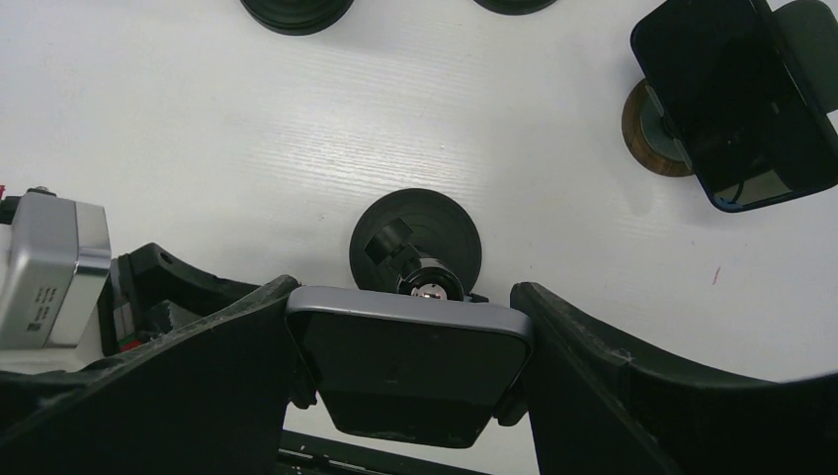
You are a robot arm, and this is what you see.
**the fingertips are the origin. camera axes are x right, y up, z backward. where is the dark phone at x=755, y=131, in cm?**
(21.8, 8.4, -11.8)

